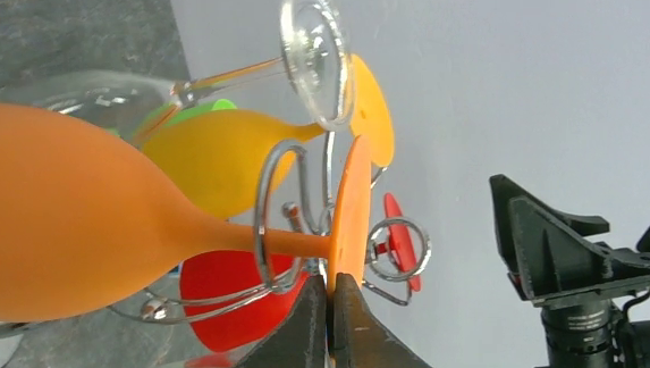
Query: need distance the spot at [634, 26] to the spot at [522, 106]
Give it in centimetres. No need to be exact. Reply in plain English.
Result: About 17 centimetres, straight-line.
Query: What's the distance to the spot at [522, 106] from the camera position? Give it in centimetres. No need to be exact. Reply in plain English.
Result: Roughly 69 centimetres from the viewpoint.
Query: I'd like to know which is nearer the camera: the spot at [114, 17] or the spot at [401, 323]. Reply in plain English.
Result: It's the spot at [114, 17].
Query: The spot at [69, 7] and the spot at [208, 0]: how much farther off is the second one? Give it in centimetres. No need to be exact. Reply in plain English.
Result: 23 centimetres behind.
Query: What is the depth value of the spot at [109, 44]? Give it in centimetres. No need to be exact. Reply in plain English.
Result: That's 60 centimetres.
